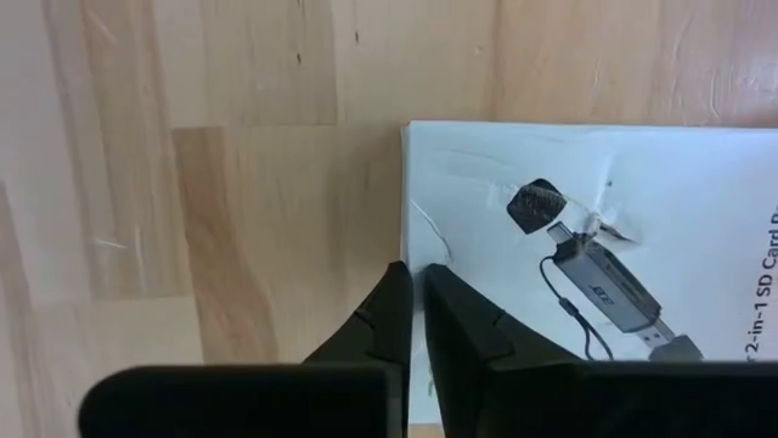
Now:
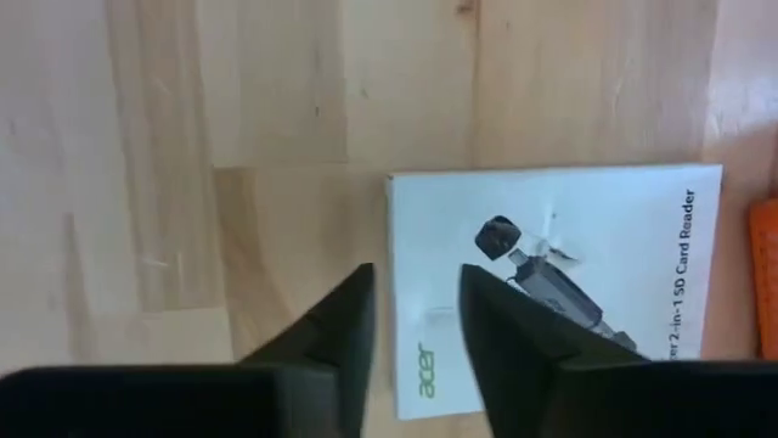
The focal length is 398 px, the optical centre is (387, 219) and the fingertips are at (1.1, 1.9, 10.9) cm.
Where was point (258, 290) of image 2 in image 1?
[231, 277]
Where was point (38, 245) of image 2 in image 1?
out of view
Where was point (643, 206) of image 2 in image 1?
[726, 178]
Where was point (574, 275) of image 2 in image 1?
[628, 260]
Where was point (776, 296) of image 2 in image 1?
out of view
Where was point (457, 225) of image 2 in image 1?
[486, 187]
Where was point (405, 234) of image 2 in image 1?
[421, 195]
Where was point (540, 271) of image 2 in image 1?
[585, 253]
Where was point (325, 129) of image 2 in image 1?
[309, 82]
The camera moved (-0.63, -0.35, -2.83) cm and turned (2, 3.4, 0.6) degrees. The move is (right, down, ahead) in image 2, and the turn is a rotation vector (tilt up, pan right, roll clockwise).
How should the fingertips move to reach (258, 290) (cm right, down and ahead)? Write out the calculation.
Same point in image 1: (231, 277)
Lens distortion: small
Corrected for the turn = (231, 277) rotated by (-2, -3.4, -0.6) degrees = (203, 295)
Shift in x = 203 − 258 = -55 px
Pixels from centre = 203 − 387 = -184 px
Depth = (focal length × move right − pixels from centre × move ahead) / shift = (398 × (-0.63) − (-184) × (-2.83)) / (-55) = (-250.74 − 520.72) / (-55) = -771.46 / (-55) = 14.0 cm
Right of the camera = (x − centre x) × depth / focal length = (258 − 387) × 14.0 / 398 = -4.5 cm
Down from the camera = (y − centre y) × depth / focal length = (290 − 219) × 14.0 / 398 = 2.5 cm
From the fingertips = (right, down, depth) − fingertips = (-4.5, 2.5, 14.0) − (1.1, 1.9, 10.9) = (-5.6, 0.6, 3.1) cm
Between the fingers? no
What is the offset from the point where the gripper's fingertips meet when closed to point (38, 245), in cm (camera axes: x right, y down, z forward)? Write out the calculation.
Same point in image 1: out of view, so can't triangulate
Depth by eye ≈ 12.7 cm
Right of the camera ≈ -11.3 cm
Down from the camera ≈ 0.8 cm
From the fingertips = (right, down, depth) − fingertips = (-11.3, 0.8, 12.7) − (1.1, 1.9, 10.9) = (-12.4, -1.1, 1.8) cm
Between the fingers? no
